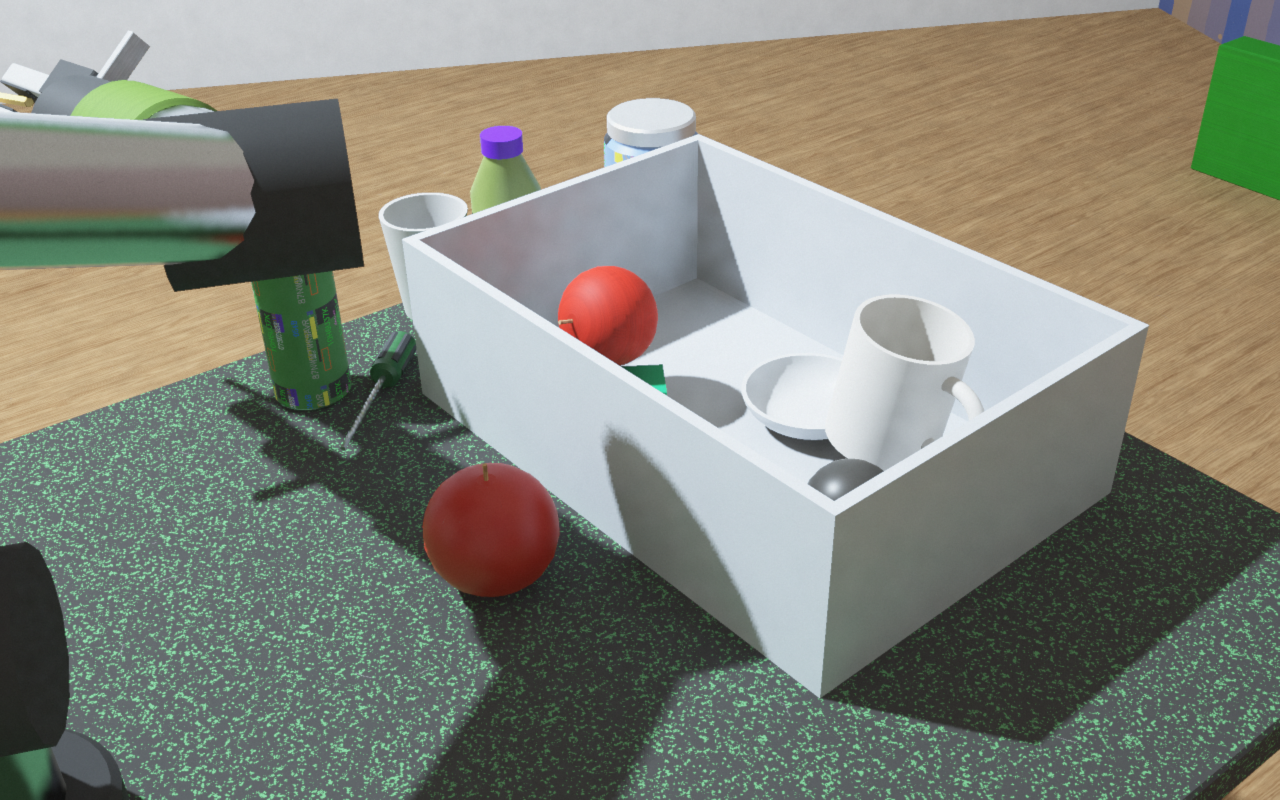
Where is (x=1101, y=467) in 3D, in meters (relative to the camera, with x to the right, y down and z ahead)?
(0.277, 0.040, 0.784)

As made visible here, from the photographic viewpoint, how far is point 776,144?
133.97 inches

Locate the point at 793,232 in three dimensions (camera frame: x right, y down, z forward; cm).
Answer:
(11.0, -12.0, 93.4)

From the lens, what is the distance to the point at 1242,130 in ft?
10.110

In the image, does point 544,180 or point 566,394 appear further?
point 544,180

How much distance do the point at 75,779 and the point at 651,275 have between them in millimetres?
560

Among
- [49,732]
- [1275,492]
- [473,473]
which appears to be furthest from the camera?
[1275,492]

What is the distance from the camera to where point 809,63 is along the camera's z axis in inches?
153.83

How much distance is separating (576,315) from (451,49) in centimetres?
327.3

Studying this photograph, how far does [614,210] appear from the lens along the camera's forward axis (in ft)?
3.123

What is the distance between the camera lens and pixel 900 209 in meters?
3.069

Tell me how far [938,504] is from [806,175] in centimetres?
265.5

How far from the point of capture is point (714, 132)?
11.408ft

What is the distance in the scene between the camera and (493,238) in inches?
34.99

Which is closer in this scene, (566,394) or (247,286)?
(566,394)

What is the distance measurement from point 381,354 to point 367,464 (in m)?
0.102

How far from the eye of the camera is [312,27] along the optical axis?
3800 mm
